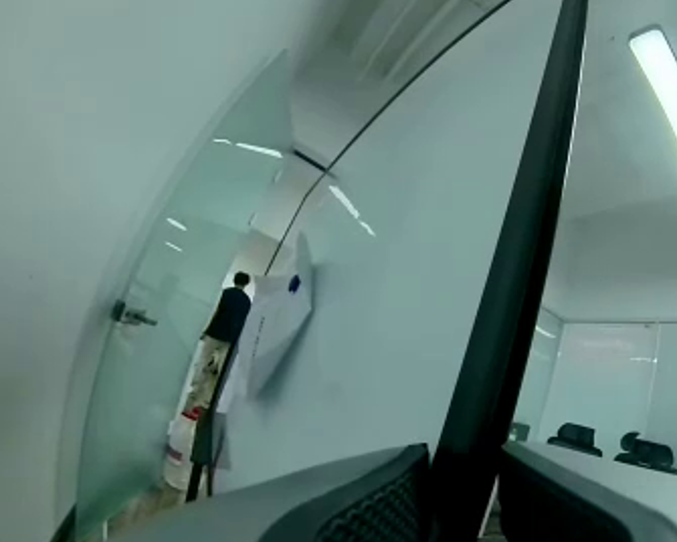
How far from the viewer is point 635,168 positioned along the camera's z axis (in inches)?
68.76

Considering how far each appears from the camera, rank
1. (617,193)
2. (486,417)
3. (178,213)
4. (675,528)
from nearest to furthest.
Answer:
(675,528) < (486,417) < (178,213) < (617,193)

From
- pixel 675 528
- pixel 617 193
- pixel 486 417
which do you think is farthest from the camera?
pixel 617 193

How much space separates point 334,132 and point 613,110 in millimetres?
2165

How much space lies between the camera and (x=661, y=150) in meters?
1.452

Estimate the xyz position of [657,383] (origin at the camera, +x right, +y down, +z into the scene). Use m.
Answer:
(2.628, 0.959, 1.525)

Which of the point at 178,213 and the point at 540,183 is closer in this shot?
the point at 540,183

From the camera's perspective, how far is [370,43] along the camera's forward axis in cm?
209.3

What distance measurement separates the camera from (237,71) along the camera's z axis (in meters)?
1.280

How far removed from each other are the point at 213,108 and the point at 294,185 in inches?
53.52

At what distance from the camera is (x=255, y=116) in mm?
1606

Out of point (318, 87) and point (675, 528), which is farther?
point (318, 87)

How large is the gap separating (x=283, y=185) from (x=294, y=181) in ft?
0.312

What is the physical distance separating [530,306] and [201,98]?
143.0cm

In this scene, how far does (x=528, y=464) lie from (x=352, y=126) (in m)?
2.596

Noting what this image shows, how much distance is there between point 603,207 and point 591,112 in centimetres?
112.9

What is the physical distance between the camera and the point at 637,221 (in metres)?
2.150

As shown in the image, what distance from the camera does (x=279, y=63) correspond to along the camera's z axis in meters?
1.511

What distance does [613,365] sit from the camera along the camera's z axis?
1.982 m

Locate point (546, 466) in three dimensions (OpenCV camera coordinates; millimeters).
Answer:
(53, 54, 59)

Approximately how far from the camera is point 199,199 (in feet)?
5.053

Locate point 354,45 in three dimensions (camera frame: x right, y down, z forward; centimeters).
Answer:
(0.4, -173.9, 218.1)
